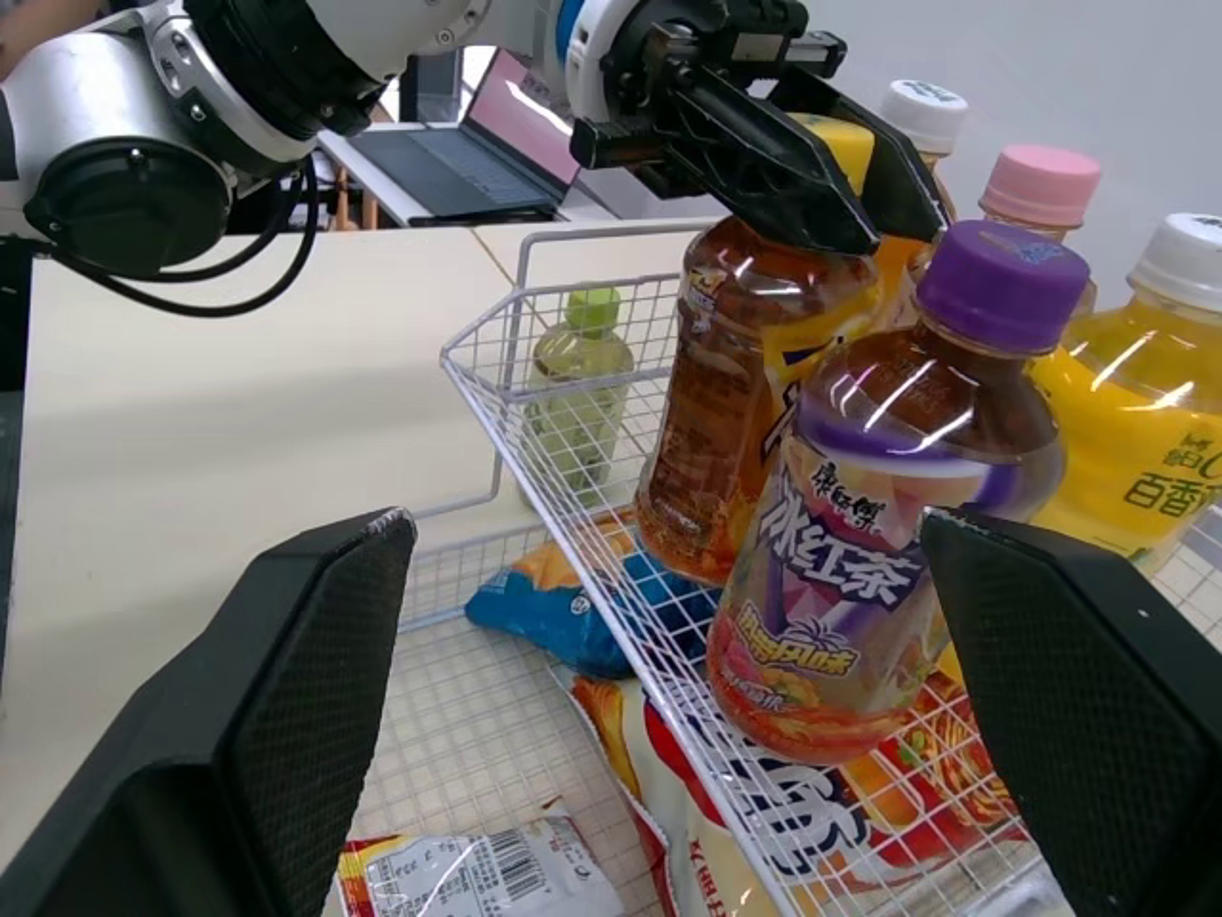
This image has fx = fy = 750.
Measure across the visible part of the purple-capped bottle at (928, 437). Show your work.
Actual size ≈ 14.8 cm
Edge pixels: (737, 724), (1058, 244)
Size in pixels = √((1058 - 737)² + (724 - 244)²) = 577 px
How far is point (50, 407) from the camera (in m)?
0.475
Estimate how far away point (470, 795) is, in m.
0.337
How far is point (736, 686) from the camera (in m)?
0.215
